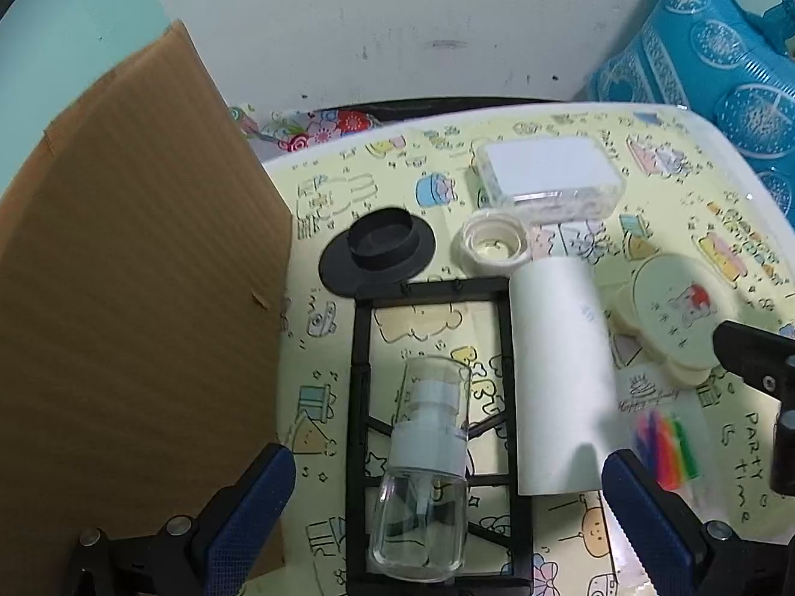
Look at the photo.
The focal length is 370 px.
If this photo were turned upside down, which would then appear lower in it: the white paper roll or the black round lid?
the black round lid

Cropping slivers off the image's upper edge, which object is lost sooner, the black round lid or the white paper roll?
the black round lid

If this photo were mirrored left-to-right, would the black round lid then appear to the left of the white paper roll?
no

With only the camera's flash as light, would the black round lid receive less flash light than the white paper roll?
yes

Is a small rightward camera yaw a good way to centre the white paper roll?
yes

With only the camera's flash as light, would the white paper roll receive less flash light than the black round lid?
no

